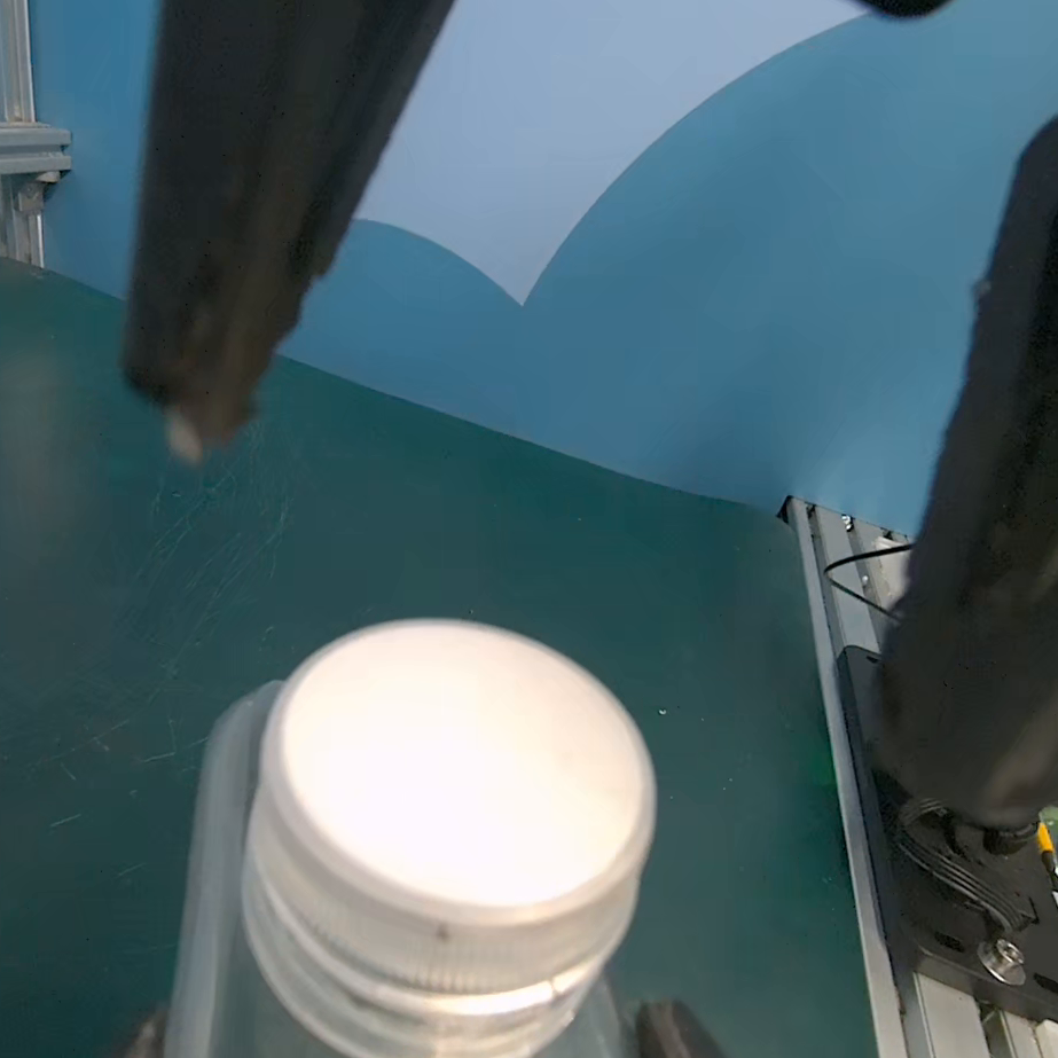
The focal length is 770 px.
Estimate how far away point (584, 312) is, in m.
0.55
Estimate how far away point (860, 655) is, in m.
0.41
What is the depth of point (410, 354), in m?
0.61
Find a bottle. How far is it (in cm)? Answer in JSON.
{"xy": [399, 1045], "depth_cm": 7.2}
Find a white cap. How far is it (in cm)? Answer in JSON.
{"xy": [453, 816], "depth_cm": 7.1}
